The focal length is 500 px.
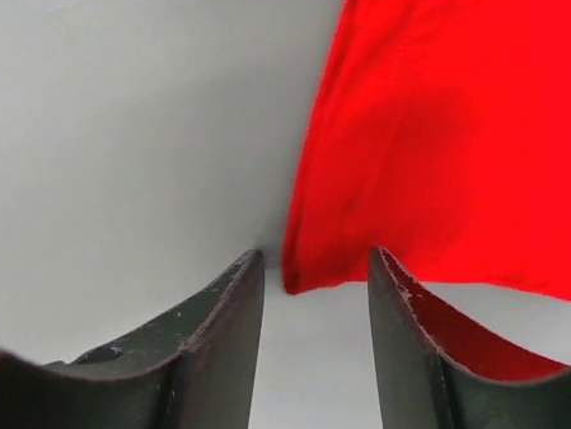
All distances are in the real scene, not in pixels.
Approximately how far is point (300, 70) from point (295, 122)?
0.55 inches

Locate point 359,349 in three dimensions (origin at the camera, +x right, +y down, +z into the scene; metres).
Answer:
(0.027, 0.048, 0.179)

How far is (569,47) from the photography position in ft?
0.410

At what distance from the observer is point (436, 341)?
0.082 m

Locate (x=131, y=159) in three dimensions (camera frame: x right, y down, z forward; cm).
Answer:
(-4.0, -1.4, 13.4)

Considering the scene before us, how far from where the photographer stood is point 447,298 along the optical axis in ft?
0.544

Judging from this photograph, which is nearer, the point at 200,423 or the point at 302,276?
the point at 200,423

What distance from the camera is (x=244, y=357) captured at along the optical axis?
0.115 meters

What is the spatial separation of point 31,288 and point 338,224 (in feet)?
0.301

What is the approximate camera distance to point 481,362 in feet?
0.231

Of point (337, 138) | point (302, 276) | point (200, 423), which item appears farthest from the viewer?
point (302, 276)

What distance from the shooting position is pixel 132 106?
0.126 metres

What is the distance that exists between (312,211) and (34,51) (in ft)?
0.259

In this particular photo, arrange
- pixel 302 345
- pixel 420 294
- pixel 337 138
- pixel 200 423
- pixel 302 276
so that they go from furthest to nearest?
pixel 302 345
pixel 302 276
pixel 337 138
pixel 420 294
pixel 200 423

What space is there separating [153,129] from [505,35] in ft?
0.310

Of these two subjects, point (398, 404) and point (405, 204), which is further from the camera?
point (405, 204)

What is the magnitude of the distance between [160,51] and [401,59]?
0.058 meters

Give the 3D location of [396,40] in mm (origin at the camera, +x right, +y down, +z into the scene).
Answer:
(28, -44, 122)

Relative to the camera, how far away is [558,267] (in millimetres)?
160

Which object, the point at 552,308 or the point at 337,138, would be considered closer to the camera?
the point at 337,138

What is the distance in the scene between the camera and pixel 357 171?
0.136 metres

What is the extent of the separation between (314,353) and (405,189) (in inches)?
2.83

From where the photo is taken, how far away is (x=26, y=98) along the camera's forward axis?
12.3cm
